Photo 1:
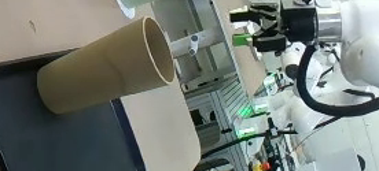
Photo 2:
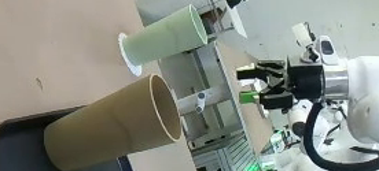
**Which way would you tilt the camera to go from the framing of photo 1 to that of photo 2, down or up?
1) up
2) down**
1) up

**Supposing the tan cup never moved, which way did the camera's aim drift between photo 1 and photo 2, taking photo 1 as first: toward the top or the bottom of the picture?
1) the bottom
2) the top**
2) the top

